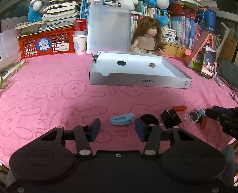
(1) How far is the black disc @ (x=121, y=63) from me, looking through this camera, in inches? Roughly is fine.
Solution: About 16 inches.
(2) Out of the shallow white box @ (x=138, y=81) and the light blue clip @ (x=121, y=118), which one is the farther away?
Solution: The shallow white box.
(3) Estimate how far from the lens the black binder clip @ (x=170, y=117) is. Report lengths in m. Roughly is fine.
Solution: About 0.18 meters.
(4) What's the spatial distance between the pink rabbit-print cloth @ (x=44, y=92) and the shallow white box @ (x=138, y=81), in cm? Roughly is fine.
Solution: About 24 centimeters.
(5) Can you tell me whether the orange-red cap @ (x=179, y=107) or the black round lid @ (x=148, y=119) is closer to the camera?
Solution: The black round lid.
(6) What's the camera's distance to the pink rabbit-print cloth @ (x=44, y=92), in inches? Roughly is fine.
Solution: About 9 inches.
